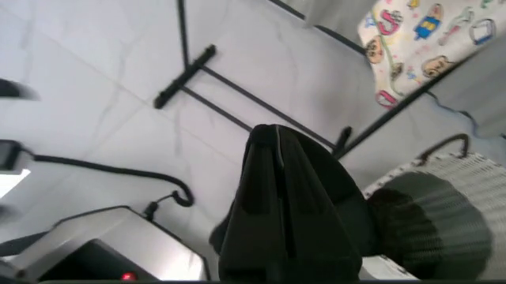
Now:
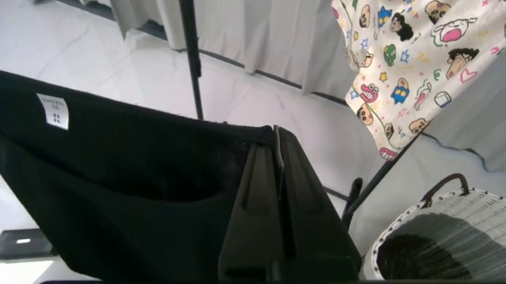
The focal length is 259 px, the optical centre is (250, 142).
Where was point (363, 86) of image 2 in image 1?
[384, 12]
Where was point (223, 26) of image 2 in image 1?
out of view
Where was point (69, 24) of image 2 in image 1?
out of view
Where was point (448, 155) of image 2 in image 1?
[444, 115]
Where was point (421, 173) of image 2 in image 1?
[412, 131]
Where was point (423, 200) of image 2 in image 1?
[418, 158]
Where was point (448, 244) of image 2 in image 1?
[425, 202]
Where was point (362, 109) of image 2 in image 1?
[374, 42]
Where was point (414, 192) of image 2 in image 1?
[402, 148]
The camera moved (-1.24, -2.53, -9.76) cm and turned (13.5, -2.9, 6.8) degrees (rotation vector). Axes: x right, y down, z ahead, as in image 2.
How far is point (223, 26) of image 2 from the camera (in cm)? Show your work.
Same point in image 1: out of view, so can't triangulate
Estimated depth ≈ 157.5 cm
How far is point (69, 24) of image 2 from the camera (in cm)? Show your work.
Same point in image 1: out of view, so can't triangulate
Estimated depth ≈ 193.7 cm
